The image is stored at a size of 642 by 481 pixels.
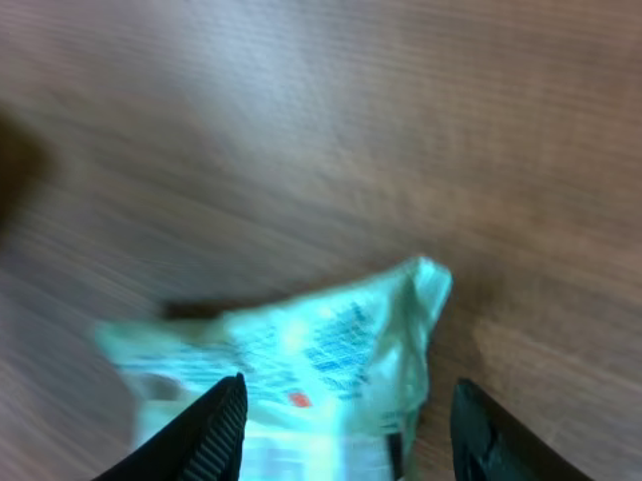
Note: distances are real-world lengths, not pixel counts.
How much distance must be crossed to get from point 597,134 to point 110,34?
0.559 feet

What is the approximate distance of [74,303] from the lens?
0.192 m

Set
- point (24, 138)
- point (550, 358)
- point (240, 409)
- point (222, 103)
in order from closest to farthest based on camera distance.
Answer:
1. point (240, 409)
2. point (550, 358)
3. point (222, 103)
4. point (24, 138)

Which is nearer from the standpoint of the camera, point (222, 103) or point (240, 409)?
point (240, 409)

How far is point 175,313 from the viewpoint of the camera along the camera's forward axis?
16.8cm

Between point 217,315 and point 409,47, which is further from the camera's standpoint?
point 217,315

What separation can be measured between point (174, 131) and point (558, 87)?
0.125 metres

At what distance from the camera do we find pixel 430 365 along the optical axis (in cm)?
12.8

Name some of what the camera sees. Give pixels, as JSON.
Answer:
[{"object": "crinkled mint-green foil pouch", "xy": [305, 354]}]

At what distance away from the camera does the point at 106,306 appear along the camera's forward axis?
184 millimetres

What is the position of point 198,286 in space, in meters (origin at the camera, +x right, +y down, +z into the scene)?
(-0.045, 0.017, 0.162)

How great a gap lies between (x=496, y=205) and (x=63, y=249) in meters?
0.176

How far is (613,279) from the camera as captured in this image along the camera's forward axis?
0.105 metres

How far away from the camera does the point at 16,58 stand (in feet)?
0.631

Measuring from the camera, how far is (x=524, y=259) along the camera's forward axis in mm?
114

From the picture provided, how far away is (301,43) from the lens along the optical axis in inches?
5.32

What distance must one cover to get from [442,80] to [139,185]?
0.383ft

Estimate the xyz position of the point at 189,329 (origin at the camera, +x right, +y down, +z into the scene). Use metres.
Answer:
(-0.045, 0.031, 0.152)
